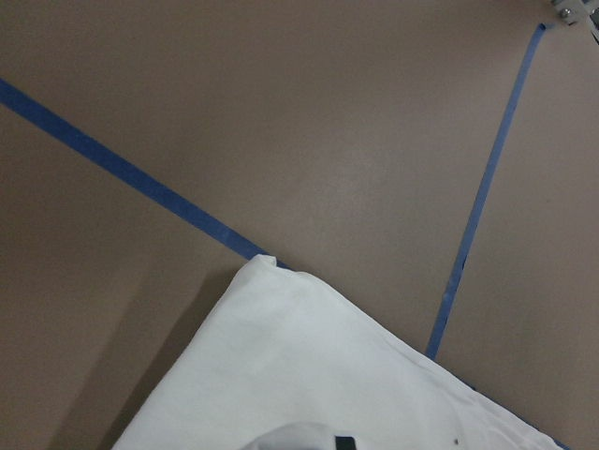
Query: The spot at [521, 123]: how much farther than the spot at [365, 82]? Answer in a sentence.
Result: The depth of the spot at [521, 123] exceeds that of the spot at [365, 82] by 3.0 in.
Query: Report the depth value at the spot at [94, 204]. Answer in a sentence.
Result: The photo places the spot at [94, 204] at a depth of 8.6 in.
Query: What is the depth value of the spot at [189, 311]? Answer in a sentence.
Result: The spot at [189, 311] has a depth from the camera of 9.1 in.
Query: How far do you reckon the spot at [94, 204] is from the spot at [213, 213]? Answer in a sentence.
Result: The direct distance between the spot at [94, 204] and the spot at [213, 213] works out to 2.4 in.
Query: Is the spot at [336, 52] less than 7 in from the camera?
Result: No.
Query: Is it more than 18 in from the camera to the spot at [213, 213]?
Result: No.
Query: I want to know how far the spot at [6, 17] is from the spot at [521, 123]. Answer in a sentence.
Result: Measured in 3D, the distance from the spot at [6, 17] to the spot at [521, 123] is 15.1 in.
